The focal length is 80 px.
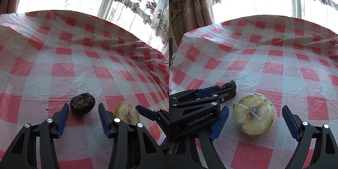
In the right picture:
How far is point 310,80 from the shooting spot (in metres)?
0.173

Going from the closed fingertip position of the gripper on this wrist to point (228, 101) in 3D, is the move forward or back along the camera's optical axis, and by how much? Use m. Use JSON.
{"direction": "forward", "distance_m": 0.031}

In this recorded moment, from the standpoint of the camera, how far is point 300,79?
18.0 cm

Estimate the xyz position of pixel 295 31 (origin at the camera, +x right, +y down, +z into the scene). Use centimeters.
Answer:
(23.2, -29.7, 32.3)

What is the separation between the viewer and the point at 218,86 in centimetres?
16.8

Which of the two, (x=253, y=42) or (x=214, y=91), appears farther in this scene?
(x=253, y=42)

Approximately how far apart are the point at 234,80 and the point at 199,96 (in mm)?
96

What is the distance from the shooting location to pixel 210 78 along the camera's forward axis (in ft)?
0.738

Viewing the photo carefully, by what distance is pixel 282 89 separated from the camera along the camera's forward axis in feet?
0.544

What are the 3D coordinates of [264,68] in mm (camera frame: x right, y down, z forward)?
(32, -45, 222)

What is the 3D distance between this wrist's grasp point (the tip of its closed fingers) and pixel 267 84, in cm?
6.9

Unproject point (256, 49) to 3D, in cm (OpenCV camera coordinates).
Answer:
(1.1, -15.9, 33.4)

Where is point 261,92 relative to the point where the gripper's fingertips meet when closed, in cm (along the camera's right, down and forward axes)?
(1.2, -2.2, 3.7)

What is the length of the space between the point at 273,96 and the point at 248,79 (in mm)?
78

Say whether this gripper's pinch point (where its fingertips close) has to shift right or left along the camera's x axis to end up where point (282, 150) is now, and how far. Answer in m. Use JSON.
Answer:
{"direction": "right", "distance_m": 0.039}

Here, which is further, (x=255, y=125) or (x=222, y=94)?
(x=222, y=94)

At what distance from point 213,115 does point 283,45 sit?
1.321 ft

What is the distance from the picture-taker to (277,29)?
351 millimetres

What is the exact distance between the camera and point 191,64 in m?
0.242

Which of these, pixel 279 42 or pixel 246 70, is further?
pixel 279 42

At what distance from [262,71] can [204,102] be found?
0.166 m

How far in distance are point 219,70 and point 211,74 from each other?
31mm

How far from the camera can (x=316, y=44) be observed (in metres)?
0.289

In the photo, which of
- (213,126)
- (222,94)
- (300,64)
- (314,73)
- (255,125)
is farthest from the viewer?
(300,64)

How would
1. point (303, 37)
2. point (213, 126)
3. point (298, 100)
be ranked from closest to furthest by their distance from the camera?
point (213, 126)
point (298, 100)
point (303, 37)

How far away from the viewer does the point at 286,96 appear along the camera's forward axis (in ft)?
0.494

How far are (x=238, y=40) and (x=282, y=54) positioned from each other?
0.770 ft
